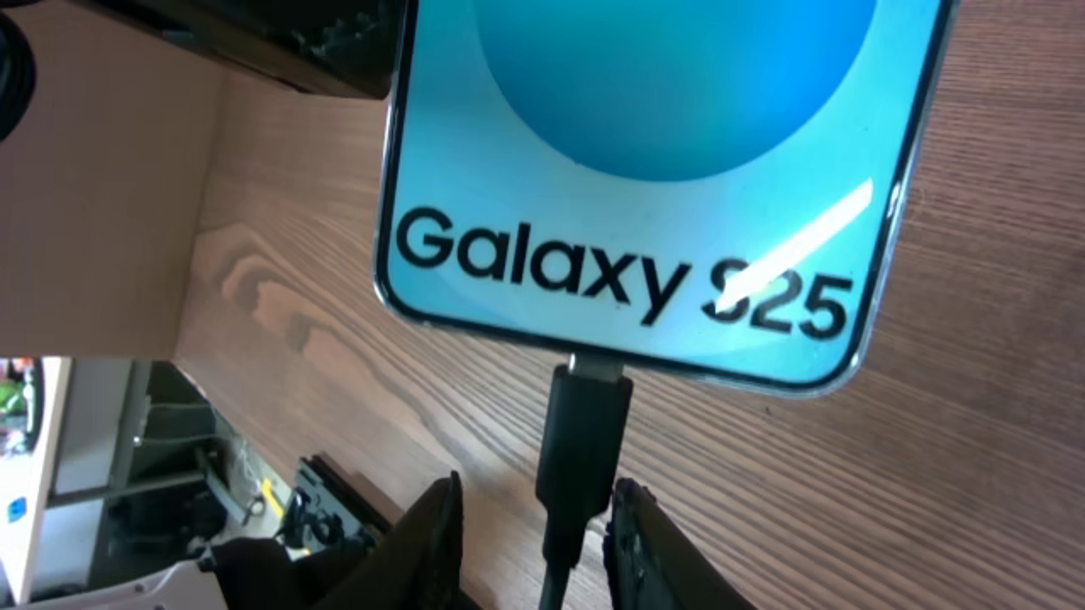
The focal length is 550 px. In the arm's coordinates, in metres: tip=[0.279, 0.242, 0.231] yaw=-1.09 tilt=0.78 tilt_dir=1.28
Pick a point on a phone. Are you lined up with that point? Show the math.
Phone: pixel (650, 155)
Going straight down, the gripper lands at: (804, 402)
Offset right in the image ≈ 0.027 m, ignoring height (the point only appears left of the landing spot because of the viewpoint)
Offset up in the image ≈ 0.052 m
Image right, in the arm's axes = (cos(yaw), sin(yaw)) = (cos(-1.09), sin(-1.09)) = (0.462, -0.887)
Image up, in the arm's axes = (-sin(yaw), cos(yaw)) = (0.887, 0.462)
Move = offset right · image right + offset up · image up = 0.027 · (0.462, -0.887) + 0.052 · (0.887, 0.462) = (0.059, 0.000) m
Target = tip + move = (0.279, 0.242) + (0.059, 0.000) = (0.338, 0.242) m
Distance to move = √(0.059² + 0.000²) = 0.059 m
Lined up (within 0.02 m)? 0.059 ≥ 0.02, so no
